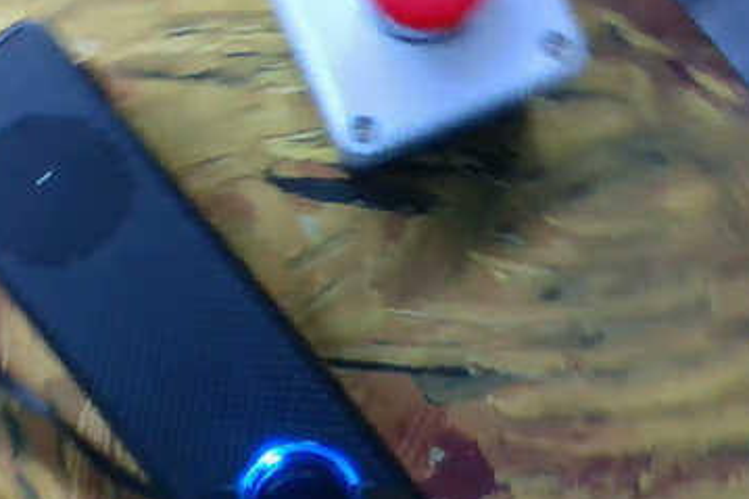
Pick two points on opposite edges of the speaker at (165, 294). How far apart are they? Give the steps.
True span ~ 5.6 cm
Edges: (69, 370), (227, 246)
Span in the image = sqrt((227 - 69)**2 + (370 - 246)**2) = 201 px
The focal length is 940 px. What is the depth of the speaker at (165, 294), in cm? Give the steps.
Depth = focal length * true span / span in the image = 940 * 5.6 / 201 = 26.2 cm
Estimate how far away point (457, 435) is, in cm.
31.8
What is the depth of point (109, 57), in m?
0.323
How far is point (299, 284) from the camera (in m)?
0.320
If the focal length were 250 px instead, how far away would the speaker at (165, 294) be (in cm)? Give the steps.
Depth = focal length * true span / span in the image = 250 * 5.6 / 201 = 7.0 cm
